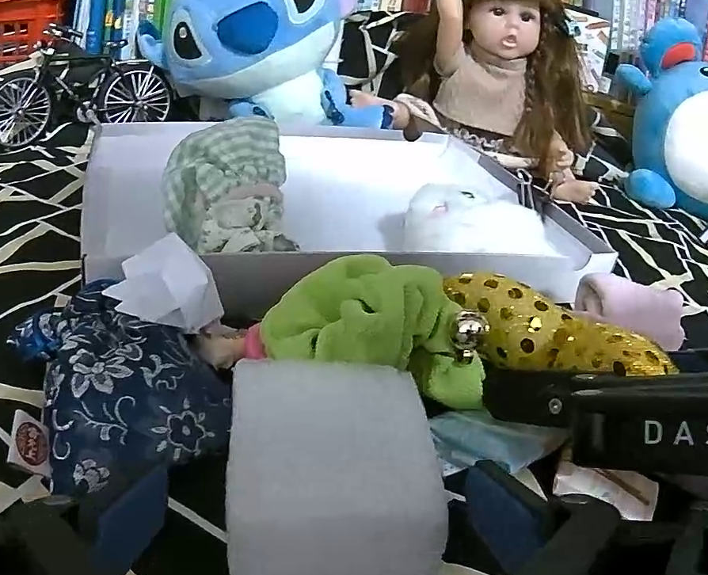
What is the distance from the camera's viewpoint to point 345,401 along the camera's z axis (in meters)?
0.153

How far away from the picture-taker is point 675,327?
25.6cm

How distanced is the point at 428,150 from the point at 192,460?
0.381m

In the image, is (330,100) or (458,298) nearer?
(458,298)

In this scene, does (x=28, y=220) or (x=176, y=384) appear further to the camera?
(x=28, y=220)

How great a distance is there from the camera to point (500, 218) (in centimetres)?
32.6

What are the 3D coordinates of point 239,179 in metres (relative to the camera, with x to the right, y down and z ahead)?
(-0.056, -0.054, 0.288)

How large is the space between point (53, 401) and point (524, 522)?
0.484 ft

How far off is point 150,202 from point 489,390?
242 millimetres

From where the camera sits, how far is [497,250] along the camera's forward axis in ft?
1.014

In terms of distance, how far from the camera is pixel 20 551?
0.073 m

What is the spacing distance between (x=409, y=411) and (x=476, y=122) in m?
0.451

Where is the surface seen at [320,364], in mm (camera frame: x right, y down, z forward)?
(-10, 22, 171)

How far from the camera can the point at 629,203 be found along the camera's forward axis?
0.571 meters

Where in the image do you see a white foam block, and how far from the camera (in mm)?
(333, 491), 129 mm

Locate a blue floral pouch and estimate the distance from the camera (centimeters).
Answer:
(120,404), 17.3 centimeters

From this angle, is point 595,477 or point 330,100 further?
point 330,100

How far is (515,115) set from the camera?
0.544m

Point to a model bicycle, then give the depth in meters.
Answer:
[79,87], 0.468 meters

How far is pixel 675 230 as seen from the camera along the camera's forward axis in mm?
511
